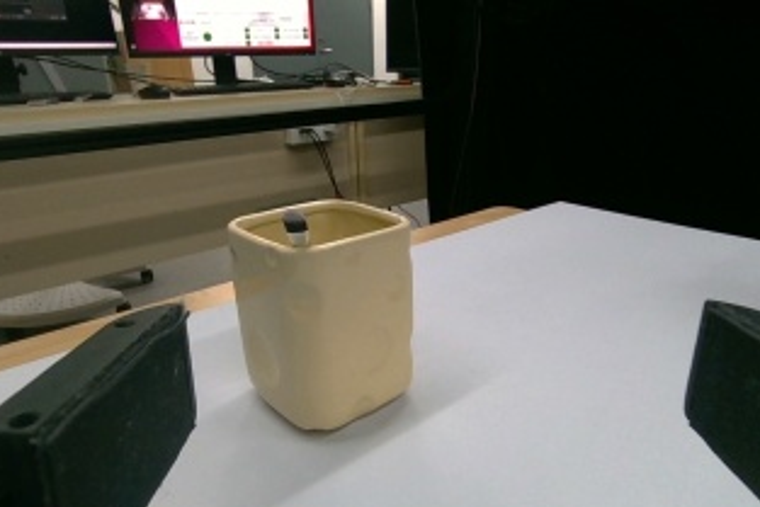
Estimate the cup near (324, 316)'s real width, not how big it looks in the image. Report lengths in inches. 3.8 in
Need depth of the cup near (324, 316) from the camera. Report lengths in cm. 26.0 cm
